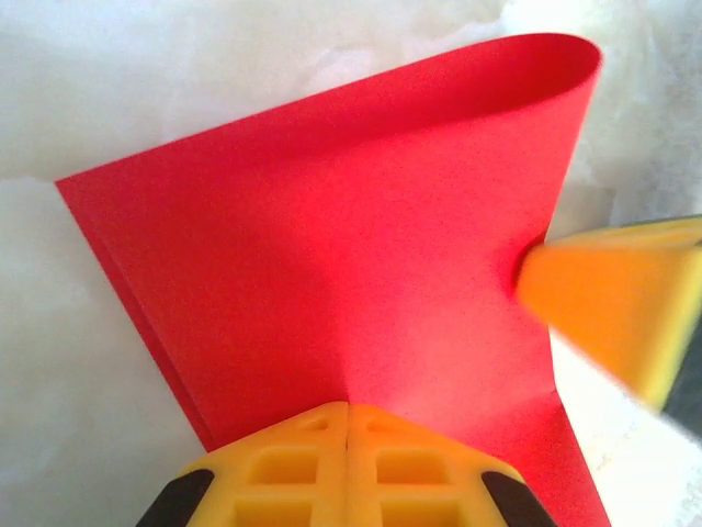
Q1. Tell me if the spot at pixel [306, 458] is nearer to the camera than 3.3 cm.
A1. no

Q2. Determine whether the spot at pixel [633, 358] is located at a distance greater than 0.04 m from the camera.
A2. yes

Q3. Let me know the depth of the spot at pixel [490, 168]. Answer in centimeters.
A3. 9.0 cm

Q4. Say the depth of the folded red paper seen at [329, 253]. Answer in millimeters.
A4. 78 mm

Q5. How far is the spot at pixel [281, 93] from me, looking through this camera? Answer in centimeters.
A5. 6.9 cm

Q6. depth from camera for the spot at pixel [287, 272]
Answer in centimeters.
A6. 7.5 cm

